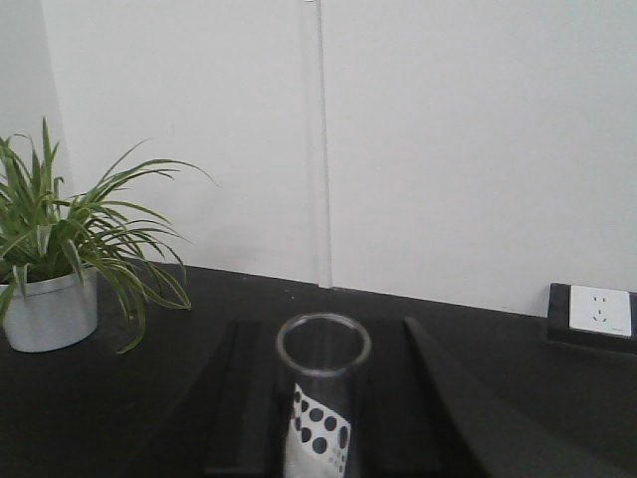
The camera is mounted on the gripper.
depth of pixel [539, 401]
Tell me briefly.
Somewhere near 66.1 cm.
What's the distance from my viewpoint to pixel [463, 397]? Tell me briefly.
Around 8.2 cm.
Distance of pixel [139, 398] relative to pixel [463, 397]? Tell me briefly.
Just about 70.7 cm.
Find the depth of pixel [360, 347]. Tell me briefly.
9.9 cm, roughly.
